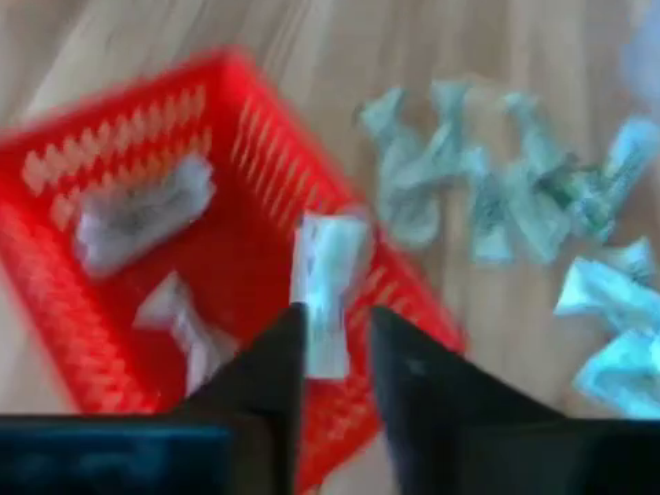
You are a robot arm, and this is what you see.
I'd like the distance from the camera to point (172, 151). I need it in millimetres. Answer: 198 millimetres
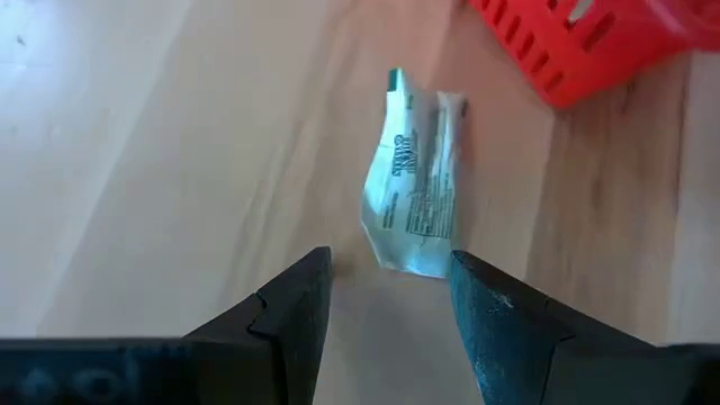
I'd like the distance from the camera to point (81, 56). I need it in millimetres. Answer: 125 millimetres
